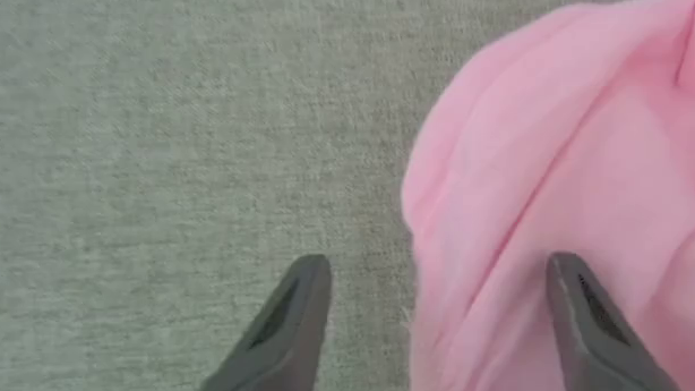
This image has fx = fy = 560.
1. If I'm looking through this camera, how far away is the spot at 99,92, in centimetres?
15.1 cm
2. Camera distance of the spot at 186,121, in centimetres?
14.5 cm
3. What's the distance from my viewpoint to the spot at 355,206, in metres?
0.134 m
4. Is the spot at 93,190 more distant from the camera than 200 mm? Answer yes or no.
No
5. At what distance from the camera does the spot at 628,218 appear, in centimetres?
10.3 cm
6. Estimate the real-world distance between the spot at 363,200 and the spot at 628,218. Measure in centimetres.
6.0 cm
